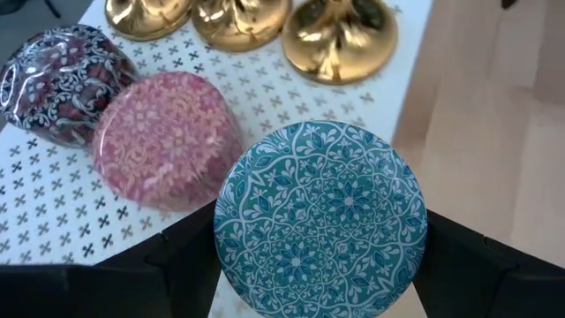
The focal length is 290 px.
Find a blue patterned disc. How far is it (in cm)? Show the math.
Position in the image: (322, 230)
Edge pixels: (214, 219), (426, 219)
Size in the image = 426 - 214 = 212 px
Actual size ≈ 6.1 cm
Distance from the camera = focal length × actual size / size in the image = 290 × 6.1 / 212 = 8.3 cm
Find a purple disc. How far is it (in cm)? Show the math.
Position in the image: (57, 79)
Edge pixels: (28, 131), (99, 30)
Size in the image = √((99 - 28)² + (131 - 30)²) = 123 px
Actual size ≈ 6.1 cm
Distance from the camera = focal length × actual size / size in the image = 290 × 6.1 / 123 = 14.4 cm
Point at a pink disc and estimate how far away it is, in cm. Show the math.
Position in the image: (168, 140)
Edge pixels: (134, 201), (202, 78)
Size in the image = √((202 - 134)² + (201 - 78)²) = 141 px
Actual size ≈ 6.1 cm
Distance from the camera = focal length × actual size / size in the image = 290 × 6.1 / 141 = 12.5 cm
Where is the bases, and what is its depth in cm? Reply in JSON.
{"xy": [340, 35], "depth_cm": 15.5}
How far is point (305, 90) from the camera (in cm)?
16.6
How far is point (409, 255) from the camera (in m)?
0.081
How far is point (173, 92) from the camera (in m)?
0.125
